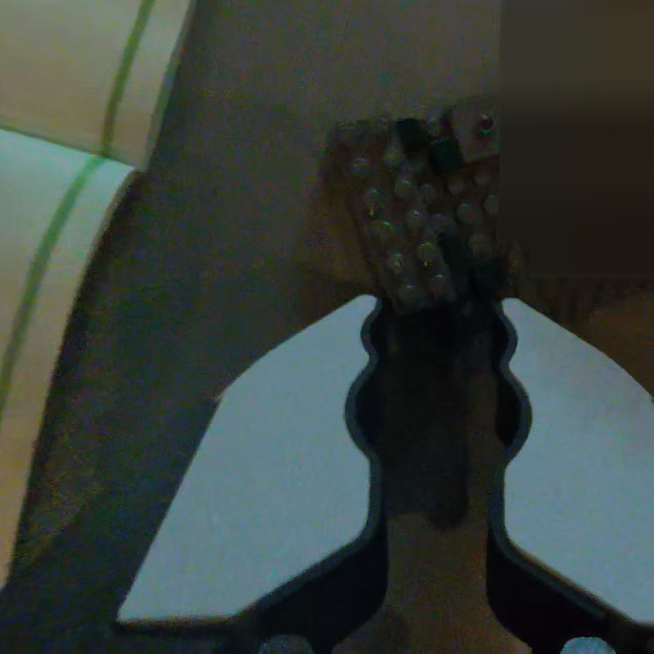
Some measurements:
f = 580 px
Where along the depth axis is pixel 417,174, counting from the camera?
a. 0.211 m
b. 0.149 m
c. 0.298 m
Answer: b
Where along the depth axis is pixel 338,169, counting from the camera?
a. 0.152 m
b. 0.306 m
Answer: a
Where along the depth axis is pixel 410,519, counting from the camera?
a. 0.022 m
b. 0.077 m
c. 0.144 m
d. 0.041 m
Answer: c
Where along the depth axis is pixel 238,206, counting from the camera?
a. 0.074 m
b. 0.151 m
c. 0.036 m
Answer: b
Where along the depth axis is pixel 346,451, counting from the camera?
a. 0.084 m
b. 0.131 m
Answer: a
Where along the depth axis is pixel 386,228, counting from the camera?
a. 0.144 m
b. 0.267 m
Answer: a
